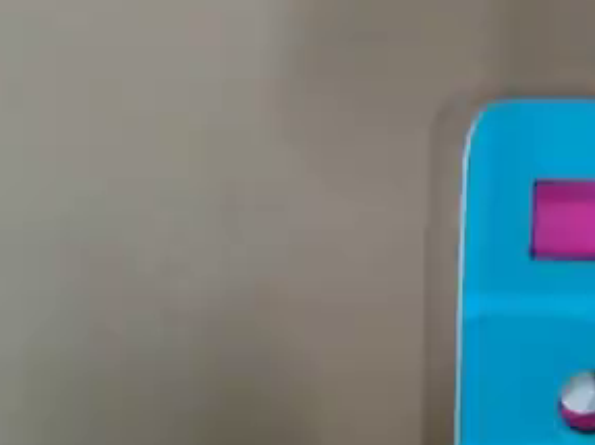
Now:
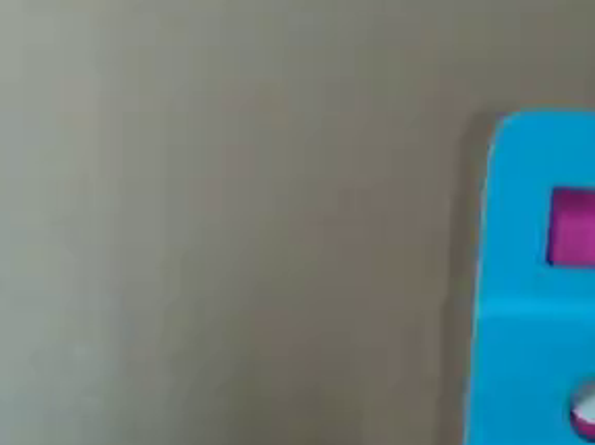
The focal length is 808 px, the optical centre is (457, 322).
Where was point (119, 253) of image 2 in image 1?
out of view
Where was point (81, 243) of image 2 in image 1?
out of view
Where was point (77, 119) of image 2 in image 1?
out of view
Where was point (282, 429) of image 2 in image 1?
out of view
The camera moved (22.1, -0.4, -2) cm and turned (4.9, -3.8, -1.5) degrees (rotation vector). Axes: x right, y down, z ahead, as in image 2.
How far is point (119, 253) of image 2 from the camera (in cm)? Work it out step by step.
In image 1: out of view, so can't triangulate
Estimated depth ≈ 15.6 cm
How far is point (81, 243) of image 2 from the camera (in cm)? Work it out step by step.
In image 1: out of view, so can't triangulate
Estimated depth ≈ 15.7 cm
